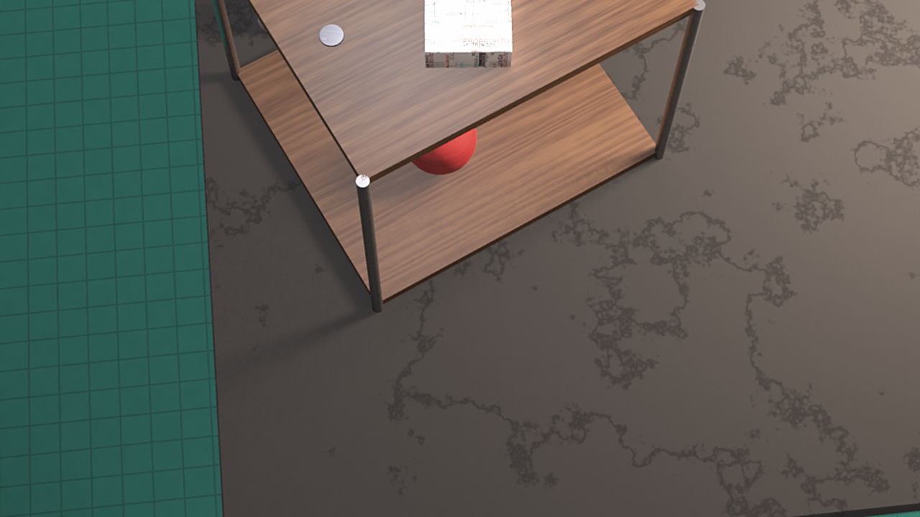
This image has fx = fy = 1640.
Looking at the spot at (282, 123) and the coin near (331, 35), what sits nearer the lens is the coin near (331, 35).
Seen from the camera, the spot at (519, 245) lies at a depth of 173 cm.
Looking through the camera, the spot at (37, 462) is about 255 cm away.
